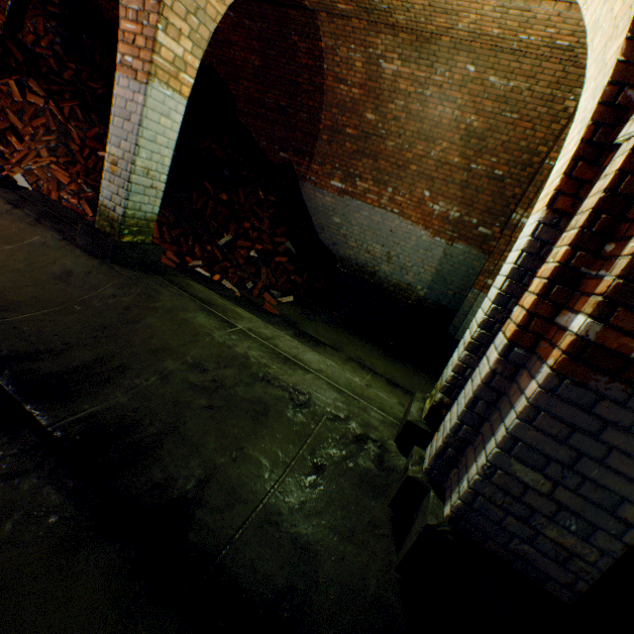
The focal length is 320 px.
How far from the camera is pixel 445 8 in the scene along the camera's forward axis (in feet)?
13.5

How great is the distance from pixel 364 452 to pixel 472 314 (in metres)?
4.72

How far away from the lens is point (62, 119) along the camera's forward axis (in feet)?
18.0

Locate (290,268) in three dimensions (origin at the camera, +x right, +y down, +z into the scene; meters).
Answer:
(-0.56, -1.02, 6.76)

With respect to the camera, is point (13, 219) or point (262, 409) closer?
point (262, 409)

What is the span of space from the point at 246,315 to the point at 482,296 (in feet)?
15.1

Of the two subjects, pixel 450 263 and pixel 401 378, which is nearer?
pixel 401 378

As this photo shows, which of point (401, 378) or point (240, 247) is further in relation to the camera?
point (240, 247)

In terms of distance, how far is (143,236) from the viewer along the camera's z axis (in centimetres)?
375

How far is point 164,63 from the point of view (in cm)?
304

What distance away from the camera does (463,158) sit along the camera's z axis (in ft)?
20.1

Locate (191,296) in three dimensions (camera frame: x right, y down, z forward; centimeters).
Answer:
(-138, -22, 350)

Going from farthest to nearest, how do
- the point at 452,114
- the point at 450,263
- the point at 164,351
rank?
the point at 450,263, the point at 452,114, the point at 164,351

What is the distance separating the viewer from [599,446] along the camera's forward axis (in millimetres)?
1430

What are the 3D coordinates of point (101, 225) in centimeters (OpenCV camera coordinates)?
(-245, -104, 360)

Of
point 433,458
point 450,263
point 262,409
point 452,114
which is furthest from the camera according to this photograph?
point 450,263

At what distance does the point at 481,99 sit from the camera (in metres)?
5.32

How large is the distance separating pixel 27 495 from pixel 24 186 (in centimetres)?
522

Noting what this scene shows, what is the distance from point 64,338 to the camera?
2564 mm

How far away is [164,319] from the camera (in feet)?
9.70

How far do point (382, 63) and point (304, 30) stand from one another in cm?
166

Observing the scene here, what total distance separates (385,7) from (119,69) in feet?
12.5

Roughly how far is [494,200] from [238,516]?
6769 mm
